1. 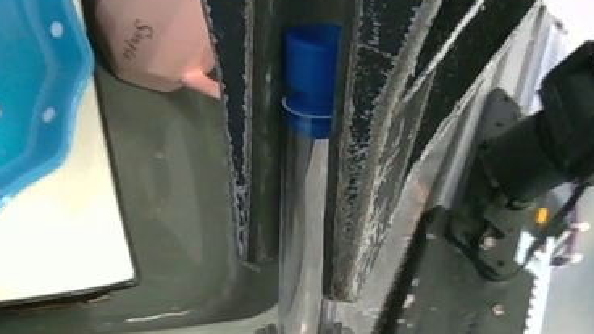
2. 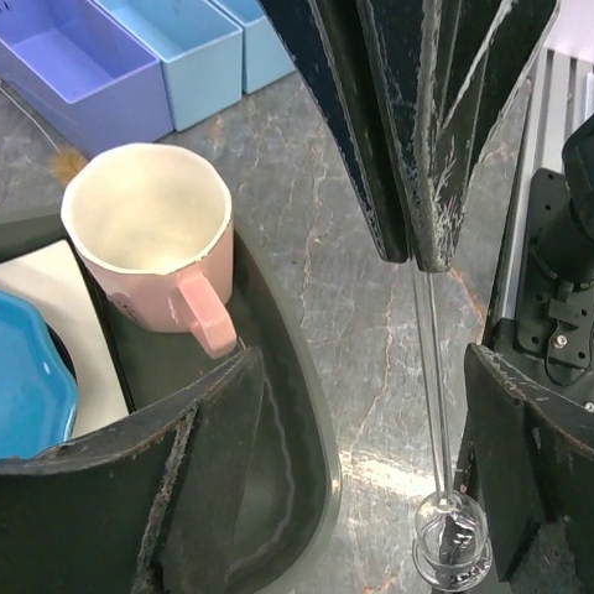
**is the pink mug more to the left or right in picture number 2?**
left

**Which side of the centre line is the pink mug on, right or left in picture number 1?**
left

